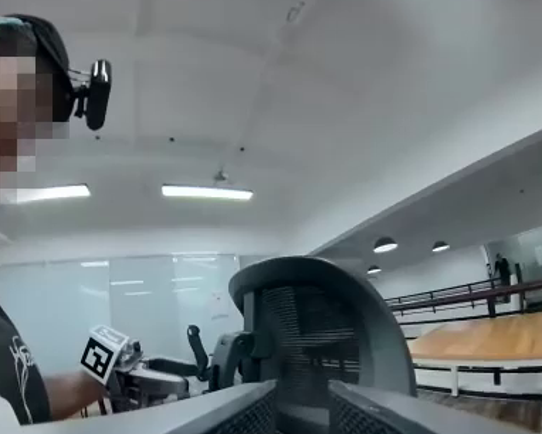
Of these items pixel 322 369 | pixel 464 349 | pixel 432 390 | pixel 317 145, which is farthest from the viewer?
pixel 317 145

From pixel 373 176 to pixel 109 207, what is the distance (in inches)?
165.69

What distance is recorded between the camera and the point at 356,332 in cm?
16.9

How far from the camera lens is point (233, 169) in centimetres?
377.0

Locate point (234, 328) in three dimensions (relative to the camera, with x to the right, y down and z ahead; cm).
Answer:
(-67.6, 188.2, 336.0)

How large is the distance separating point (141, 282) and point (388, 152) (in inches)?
159.79

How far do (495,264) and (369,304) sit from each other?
8.357m

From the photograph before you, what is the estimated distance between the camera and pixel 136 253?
3309 millimetres

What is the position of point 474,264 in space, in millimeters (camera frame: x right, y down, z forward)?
(6697, 1175, 5116)

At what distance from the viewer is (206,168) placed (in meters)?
3.648

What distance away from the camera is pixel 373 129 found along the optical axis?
2.772 m

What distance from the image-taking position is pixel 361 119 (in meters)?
2.910

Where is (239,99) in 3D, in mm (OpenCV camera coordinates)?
(-424, -1501, 2736)

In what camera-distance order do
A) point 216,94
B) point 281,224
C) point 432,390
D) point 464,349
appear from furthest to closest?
1. point 281,224
2. point 216,94
3. point 432,390
4. point 464,349

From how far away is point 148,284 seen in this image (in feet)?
10.364

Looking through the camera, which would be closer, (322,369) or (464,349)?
(322,369)

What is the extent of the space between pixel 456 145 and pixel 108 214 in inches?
193.17

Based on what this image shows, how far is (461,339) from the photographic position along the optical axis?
91.9cm

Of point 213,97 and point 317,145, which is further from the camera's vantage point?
point 317,145

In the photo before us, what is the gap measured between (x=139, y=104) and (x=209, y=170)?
4.921 ft

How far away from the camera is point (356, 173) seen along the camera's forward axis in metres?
3.040

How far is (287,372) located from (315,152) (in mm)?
3673

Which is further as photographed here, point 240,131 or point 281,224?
point 281,224
